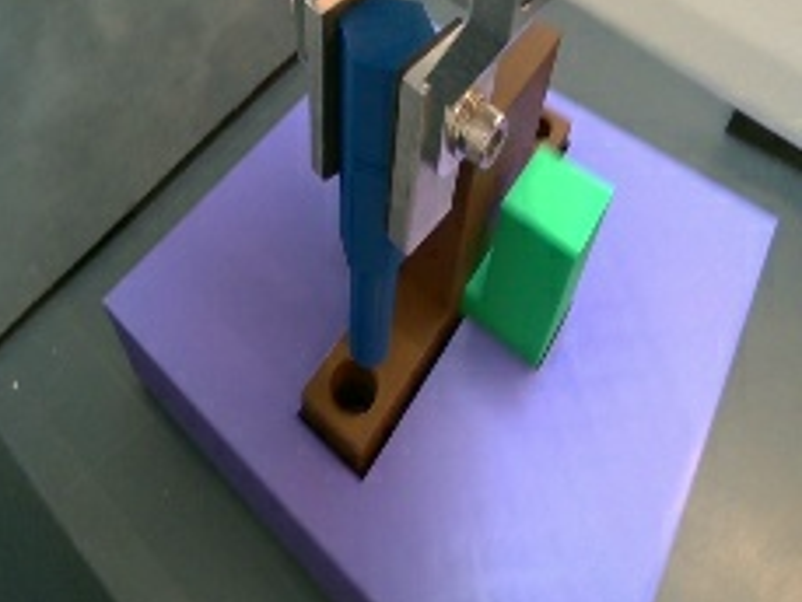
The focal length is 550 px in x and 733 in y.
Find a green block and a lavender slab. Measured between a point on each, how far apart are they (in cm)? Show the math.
Green block: pixel (523, 292), depth ≈ 21.1 cm
Lavender slab: pixel (509, 551), depth ≈ 19.5 cm
Gap in the image plane ≈ 7.0 cm
Depth gap = 21.1 - 19.5 = 1.6 cm
Total distance = √(gap in the image plane² + depth gap²) = √(7.0² + 1.6²) = 7.2 cm
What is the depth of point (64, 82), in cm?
31.7
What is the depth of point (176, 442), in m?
0.27
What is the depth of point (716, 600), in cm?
23.6
